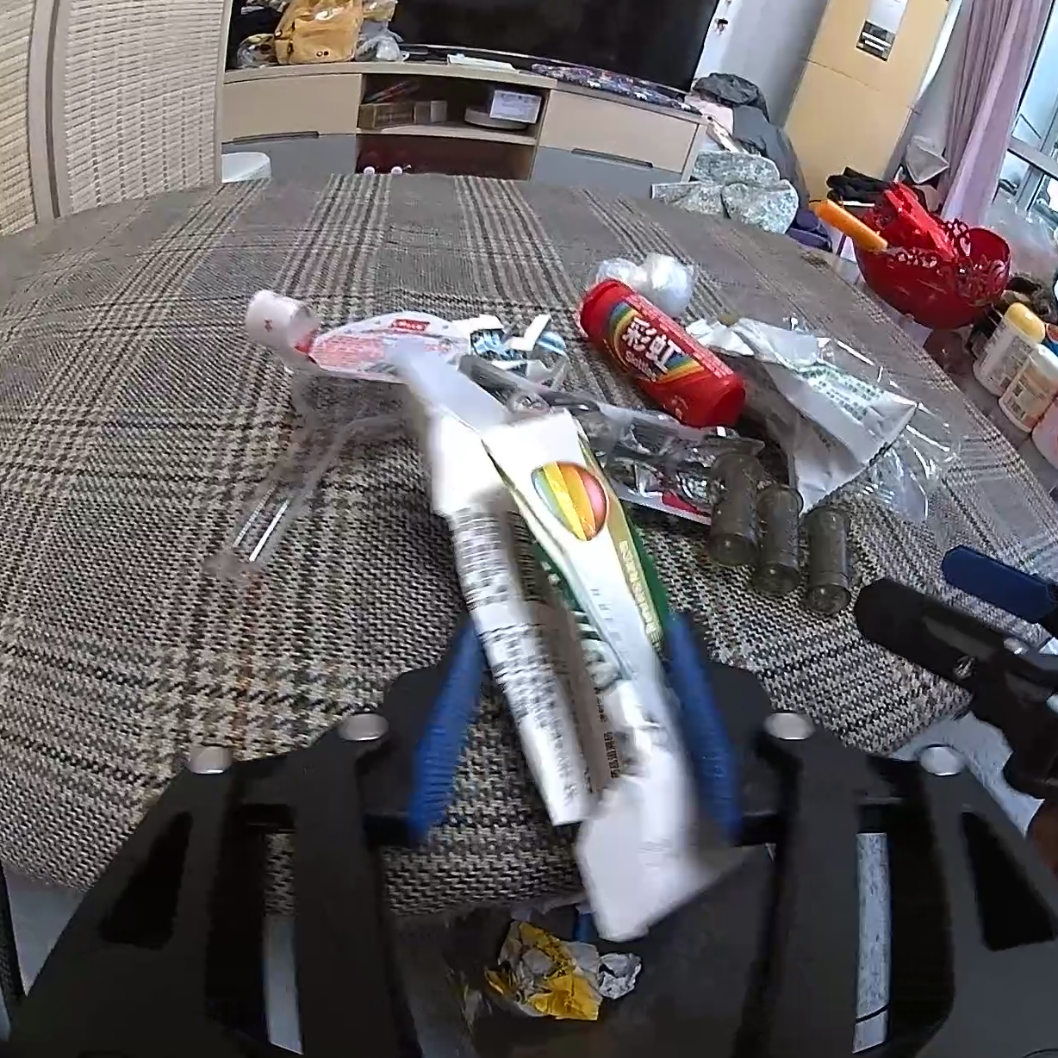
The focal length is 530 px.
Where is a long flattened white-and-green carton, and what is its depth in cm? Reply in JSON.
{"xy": [574, 588], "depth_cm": 11.1}
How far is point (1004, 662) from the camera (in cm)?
8.4
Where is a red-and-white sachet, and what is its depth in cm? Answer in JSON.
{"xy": [370, 342], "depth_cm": 17.9}
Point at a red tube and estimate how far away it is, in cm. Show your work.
Position in the image: (662, 351)
Edges: (636, 386), (682, 330)
Apparent size = √((682 − 636)² + (386 − 330)²) = 72 px
Physical size ≈ 3.2 cm
Distance from the camera = focal length × physical size ÷ apparent size = 530 × 3.2 ÷ 72 = 23.6 cm
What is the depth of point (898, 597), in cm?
11.9
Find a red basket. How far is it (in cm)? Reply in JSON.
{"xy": [930, 265], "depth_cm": 43.3}
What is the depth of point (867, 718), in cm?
14.7
